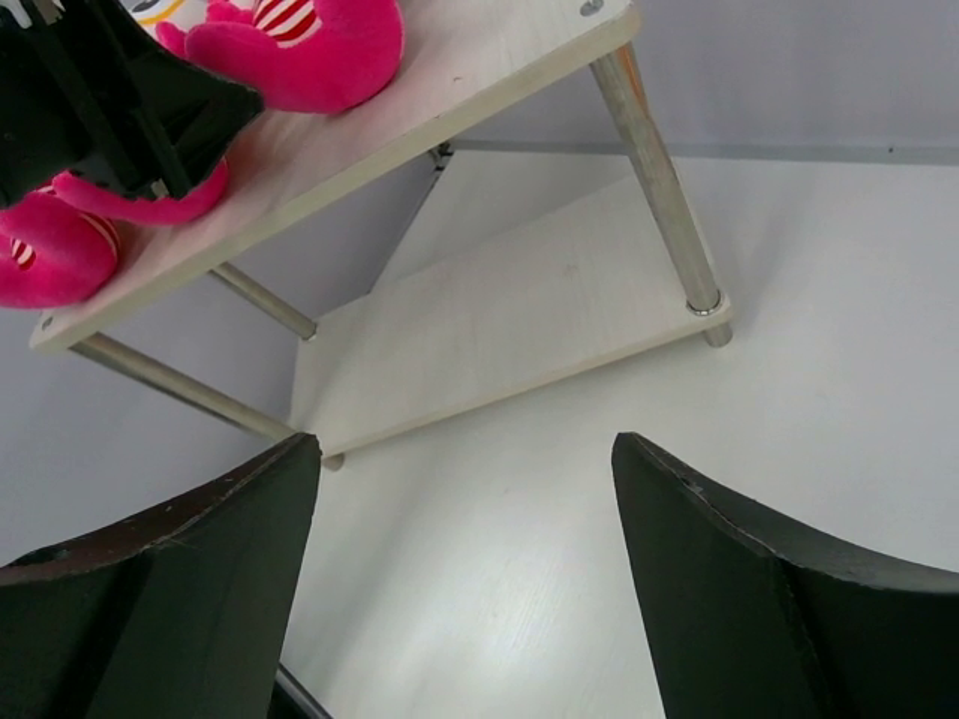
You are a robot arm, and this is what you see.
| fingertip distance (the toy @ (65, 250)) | 39 cm |
